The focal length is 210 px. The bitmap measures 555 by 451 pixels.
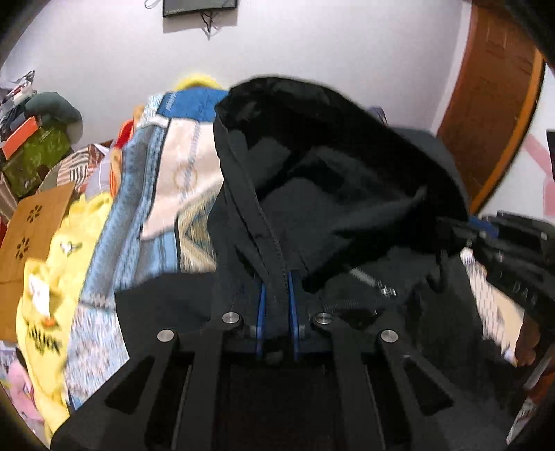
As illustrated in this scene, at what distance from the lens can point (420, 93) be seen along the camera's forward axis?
123.0 centimetres

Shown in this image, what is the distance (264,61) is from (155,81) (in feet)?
2.121

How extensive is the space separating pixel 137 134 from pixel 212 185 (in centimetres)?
19.8

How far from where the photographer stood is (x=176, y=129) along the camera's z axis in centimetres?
37.7

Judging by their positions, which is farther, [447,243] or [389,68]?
[389,68]

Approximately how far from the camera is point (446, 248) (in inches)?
4.65

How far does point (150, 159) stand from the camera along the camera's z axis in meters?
0.345

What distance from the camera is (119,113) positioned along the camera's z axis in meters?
0.927

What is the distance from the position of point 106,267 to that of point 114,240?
0.055 m

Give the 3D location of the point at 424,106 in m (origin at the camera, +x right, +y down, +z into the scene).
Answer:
(1.288, -1.027, 1.331)

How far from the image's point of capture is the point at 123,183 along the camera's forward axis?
333mm

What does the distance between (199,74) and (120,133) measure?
33.87 inches

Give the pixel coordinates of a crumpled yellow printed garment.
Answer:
[49, 278]

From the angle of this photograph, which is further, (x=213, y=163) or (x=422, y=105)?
(x=422, y=105)

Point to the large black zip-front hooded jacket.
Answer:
[323,194]

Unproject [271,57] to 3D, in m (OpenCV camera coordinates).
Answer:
(-0.038, -0.957, 0.954)

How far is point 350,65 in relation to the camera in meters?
1.045

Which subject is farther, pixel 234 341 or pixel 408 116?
pixel 408 116

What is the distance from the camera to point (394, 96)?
49.31 inches
